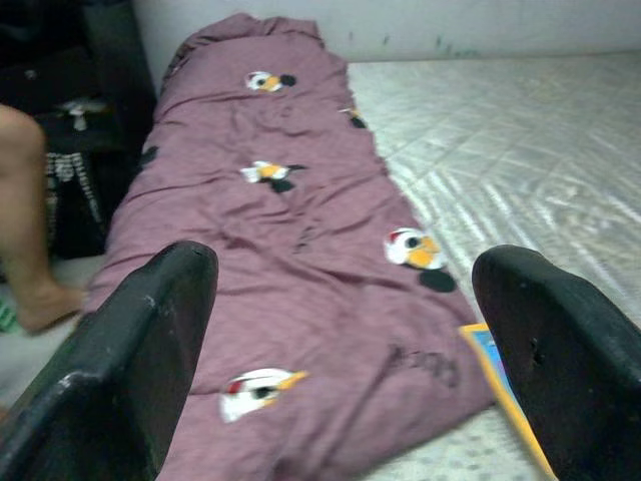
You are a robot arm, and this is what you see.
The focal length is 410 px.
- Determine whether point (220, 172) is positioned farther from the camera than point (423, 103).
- nope
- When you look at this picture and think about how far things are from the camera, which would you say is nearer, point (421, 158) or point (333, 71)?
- point (421, 158)
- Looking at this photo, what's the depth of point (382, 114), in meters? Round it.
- 1.02 m
